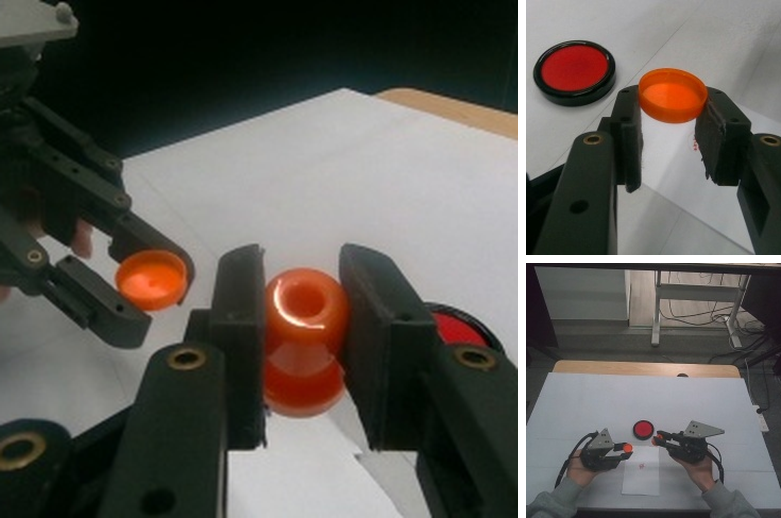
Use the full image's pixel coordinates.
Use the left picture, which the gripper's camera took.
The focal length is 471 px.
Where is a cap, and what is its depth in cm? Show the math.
Location: (152, 279)
Endpoints: (117, 287), (187, 273)
Apparent size = √((187 − 117)² + (287 − 273)²) = 71 px
Actual size ≈ 2.6 cm
Depth = focal length × actual size / apparent size = 471 × 2.6 / 71 = 17.2 cm
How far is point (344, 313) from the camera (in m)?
0.084
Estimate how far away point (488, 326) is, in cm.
24.7
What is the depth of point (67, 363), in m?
0.269
